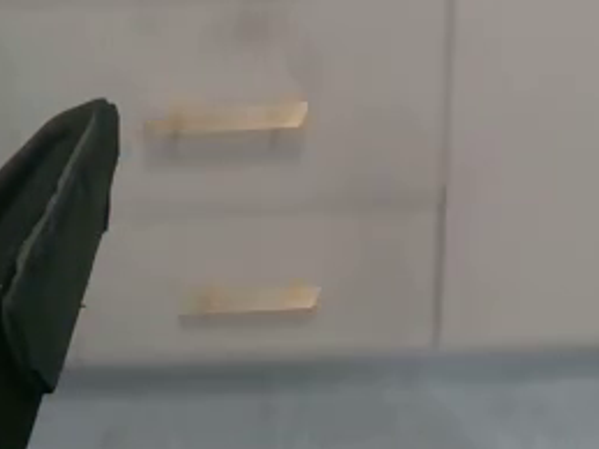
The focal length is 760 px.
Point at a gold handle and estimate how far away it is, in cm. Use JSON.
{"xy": [211, 302], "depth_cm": 84.0}
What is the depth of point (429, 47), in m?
0.68
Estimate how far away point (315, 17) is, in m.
0.66
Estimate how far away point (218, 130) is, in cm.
71.2
